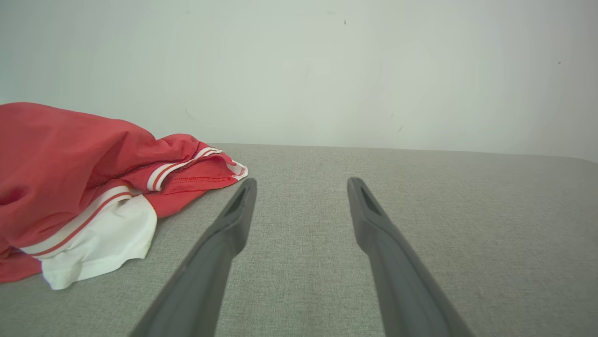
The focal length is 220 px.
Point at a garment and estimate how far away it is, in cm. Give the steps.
Pixel: (96, 178)
Edge pixels: (105, 272), (126, 121)
Apparent size = √((126 - 105)² + (272 - 121)²) = 152 px
Real size ≈ 16.3 cm
Distance from the camera = focal length · real size / apparent size = 220 · 16.3 / 152 = 23.6 cm
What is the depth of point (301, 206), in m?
0.294
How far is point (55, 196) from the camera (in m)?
0.186
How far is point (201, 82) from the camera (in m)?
0.588
